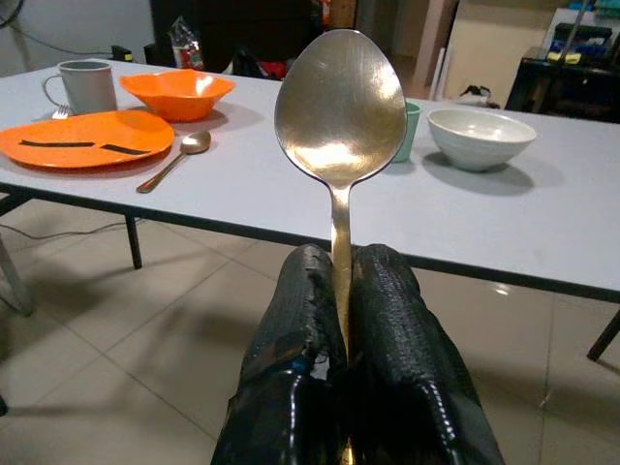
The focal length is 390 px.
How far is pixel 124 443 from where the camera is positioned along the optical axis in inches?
34.37

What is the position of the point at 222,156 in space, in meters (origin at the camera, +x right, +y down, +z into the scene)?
(-0.120, -0.103, 0.555)

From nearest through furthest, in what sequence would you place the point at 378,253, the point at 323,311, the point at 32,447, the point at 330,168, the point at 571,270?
the point at 323,311 < the point at 378,253 < the point at 330,168 < the point at 571,270 < the point at 32,447

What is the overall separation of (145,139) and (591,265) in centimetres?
57.4

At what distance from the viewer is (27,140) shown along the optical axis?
531mm

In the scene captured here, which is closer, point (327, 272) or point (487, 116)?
point (327, 272)

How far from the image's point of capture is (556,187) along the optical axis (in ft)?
1.790

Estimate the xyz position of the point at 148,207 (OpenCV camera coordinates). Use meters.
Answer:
(-0.171, -0.023, 0.425)

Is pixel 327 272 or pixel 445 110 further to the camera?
pixel 445 110

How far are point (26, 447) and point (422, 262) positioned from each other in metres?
0.971

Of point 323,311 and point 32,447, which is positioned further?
point 32,447

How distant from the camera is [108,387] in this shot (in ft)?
3.221

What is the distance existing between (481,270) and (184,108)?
20.25 inches

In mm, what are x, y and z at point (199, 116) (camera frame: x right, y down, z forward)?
(-189, -196, 685)

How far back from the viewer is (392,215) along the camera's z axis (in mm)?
447

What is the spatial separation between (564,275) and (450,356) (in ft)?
1.262

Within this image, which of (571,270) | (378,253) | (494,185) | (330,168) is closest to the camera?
(378,253)

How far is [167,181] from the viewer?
0.477 meters

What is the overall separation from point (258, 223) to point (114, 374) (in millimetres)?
840

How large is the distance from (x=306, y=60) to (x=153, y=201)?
0.351m

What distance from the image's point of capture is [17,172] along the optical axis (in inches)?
18.43

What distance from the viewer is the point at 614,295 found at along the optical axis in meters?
0.364

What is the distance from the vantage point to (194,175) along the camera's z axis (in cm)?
49.8
